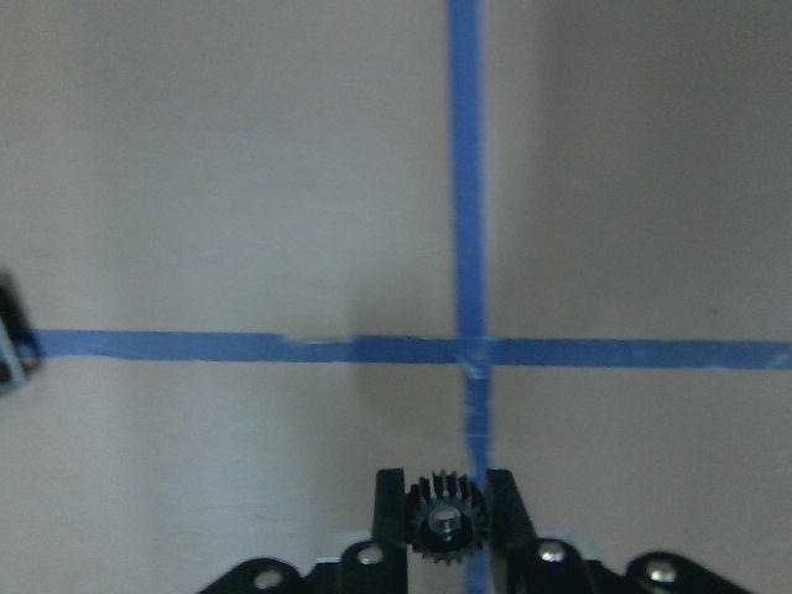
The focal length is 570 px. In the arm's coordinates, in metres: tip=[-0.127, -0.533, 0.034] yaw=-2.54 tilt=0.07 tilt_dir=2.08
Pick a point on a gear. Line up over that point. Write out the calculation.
Gear: pixel (447, 510)
Going straight down, the gripper lands at: (435, 438)
Error right in the picture ≈ -0.001 m
Error up in the picture ≈ 0.011 m (measured in the arm's xy plane; from this camera angle, the point appears below the landing spot)
Picture right, in the arm's axes = (cos(yaw), sin(yaw)) = (cos(-2.54), sin(-2.54)) = (-0.824, -0.566)
Picture up, in the arm's axes = (-sin(yaw), cos(yaw)) = (0.566, -0.824)
Move = error right × picture right + error up × picture up = -0.001 × (-0.824, -0.566) + 0.011 × (0.566, -0.824) = (0.007, -0.008) m
Goal = tip + move = (-0.127, -0.533) + (0.007, -0.008) = (-0.120, -0.541) m
Distance to move = √(0.007² + (-0.008)²) = 0.011 m
Already lined up (within 0.02 m)? 0.011 < 0.02, so yes
